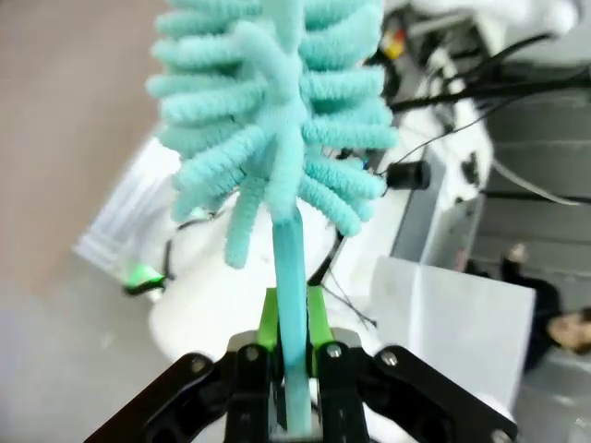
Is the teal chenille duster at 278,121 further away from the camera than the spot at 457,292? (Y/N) N
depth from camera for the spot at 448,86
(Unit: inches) The spot at 448,86 sits about 41.9 in away.
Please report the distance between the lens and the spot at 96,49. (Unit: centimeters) 41.2 cm.
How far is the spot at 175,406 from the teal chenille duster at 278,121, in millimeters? ~88 mm
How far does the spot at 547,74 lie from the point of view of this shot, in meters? About 2.662 m from the camera.
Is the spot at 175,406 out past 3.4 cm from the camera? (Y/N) Y
